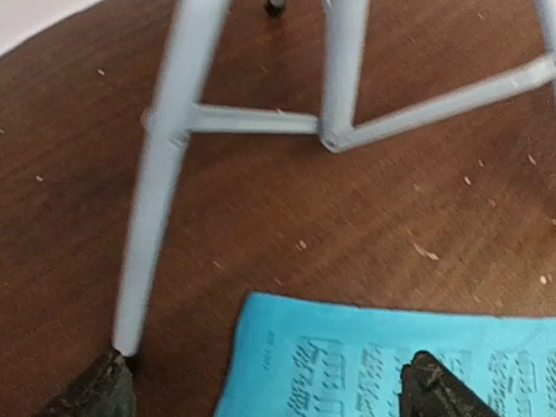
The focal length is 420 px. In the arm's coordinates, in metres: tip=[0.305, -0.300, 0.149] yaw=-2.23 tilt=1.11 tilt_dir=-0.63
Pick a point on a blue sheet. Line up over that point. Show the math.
Blue sheet: pixel (313, 380)
Going straight down, the gripper lands at: (278, 415)
Offset right in the image ≈ 0.020 m
Offset up in the image ≈ 0.019 m
Image right, in the arm's axes = (cos(yaw), sin(yaw)) = (cos(-2.23), sin(-2.23)) = (-0.612, -0.790)
Image up, in the arm's axes = (-sin(yaw), cos(yaw)) = (0.790, -0.612)
Move = offset right × image right + offset up × image up = 0.020 × (-0.612, -0.790) + 0.019 × (0.790, -0.612) = (0.003, -0.027) m
Goal = tip + move = (0.305, -0.300) + (0.003, -0.027) = (0.308, -0.327) m
Distance to move = √(0.003² + (-0.027)²) = 0.027 m
Already lined up (within 0.02 m)? 0.027 ≥ 0.02, so no
